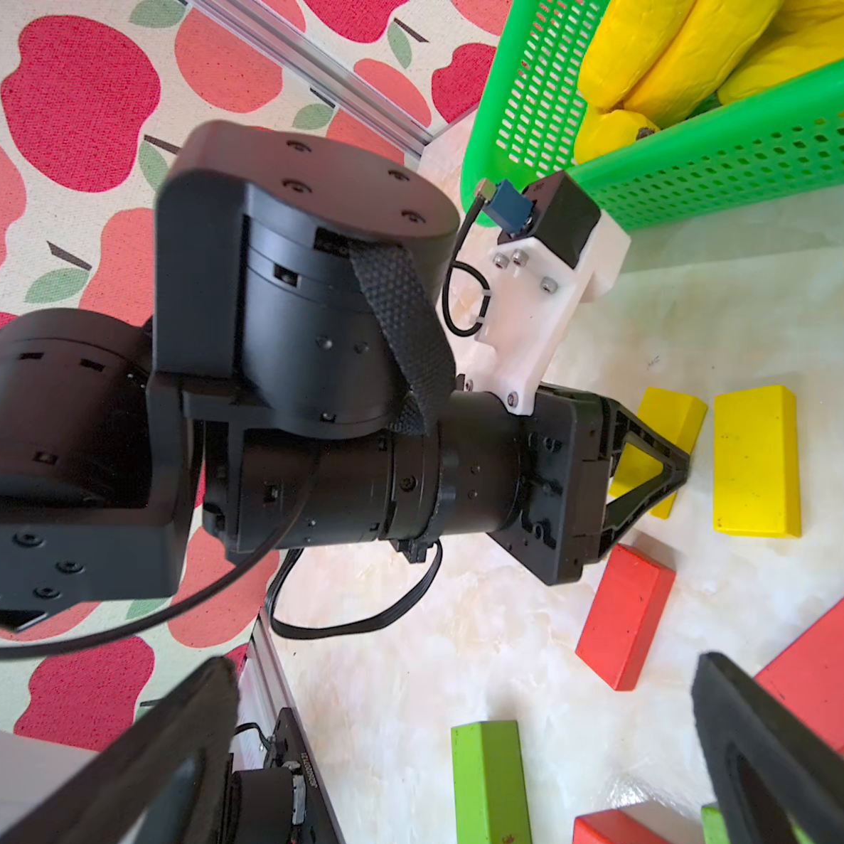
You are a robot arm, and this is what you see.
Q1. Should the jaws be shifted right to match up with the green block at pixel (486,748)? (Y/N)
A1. Y

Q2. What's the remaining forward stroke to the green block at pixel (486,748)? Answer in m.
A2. 0.100

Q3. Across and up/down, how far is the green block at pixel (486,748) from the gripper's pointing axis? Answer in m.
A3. 0.014 to the right, 0.191 down

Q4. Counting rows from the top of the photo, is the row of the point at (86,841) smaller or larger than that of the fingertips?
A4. larger

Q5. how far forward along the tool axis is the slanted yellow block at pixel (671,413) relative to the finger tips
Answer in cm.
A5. 16.1

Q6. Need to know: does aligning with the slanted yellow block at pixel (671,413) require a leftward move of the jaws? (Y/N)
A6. N

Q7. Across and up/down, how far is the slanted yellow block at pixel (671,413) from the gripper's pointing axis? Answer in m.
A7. 0.109 to the right, 0.024 down

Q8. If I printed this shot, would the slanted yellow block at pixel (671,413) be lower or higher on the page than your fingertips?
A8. higher

